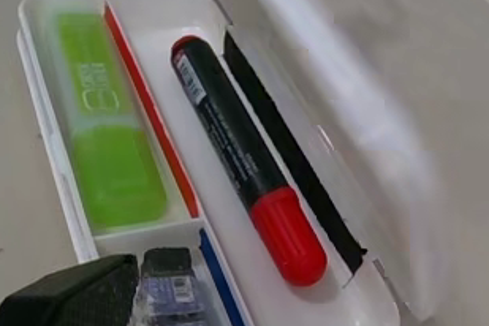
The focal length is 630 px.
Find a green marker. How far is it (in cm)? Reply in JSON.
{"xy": [113, 162], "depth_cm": 22.0}
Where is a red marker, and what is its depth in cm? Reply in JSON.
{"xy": [265, 190], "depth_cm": 22.3}
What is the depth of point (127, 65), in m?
0.258
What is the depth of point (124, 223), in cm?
21.2
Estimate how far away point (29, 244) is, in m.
0.209
